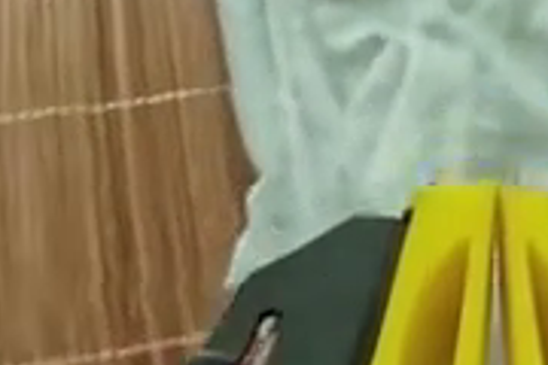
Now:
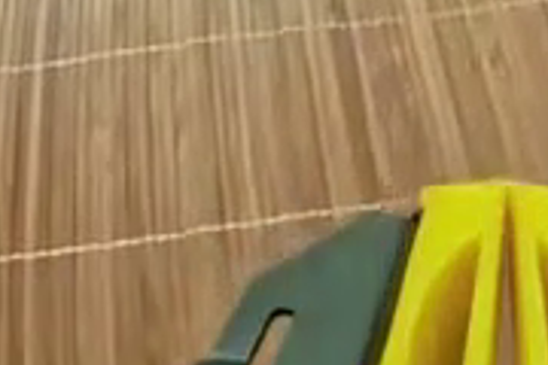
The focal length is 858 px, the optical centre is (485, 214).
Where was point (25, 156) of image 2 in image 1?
[108, 2]
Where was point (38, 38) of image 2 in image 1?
out of view
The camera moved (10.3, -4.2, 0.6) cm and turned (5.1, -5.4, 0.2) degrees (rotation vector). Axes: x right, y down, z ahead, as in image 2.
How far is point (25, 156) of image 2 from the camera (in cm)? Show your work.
Same point in image 1: (108, 2)
Lens distortion: too large to triangulate
Depth by eye ≈ 46.3 cm
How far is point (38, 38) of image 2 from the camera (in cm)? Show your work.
Same point in image 1: out of view, so can't triangulate
Depth by eye ≈ 50.3 cm
